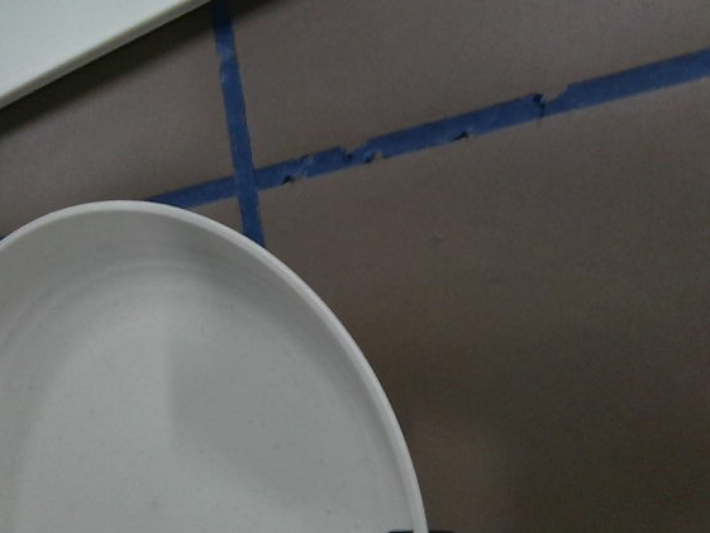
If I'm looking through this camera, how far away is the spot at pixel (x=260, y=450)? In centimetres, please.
19.5 cm
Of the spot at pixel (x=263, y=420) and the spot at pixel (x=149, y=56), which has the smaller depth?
the spot at pixel (x=263, y=420)
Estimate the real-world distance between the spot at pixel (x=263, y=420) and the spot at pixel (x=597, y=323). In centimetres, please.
12.0 cm
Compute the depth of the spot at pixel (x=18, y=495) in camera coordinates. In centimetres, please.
22.7 cm
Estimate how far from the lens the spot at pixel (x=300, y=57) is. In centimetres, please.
25.0 cm
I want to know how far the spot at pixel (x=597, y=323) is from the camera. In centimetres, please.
20.6 cm
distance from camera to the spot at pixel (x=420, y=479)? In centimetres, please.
22.5 cm
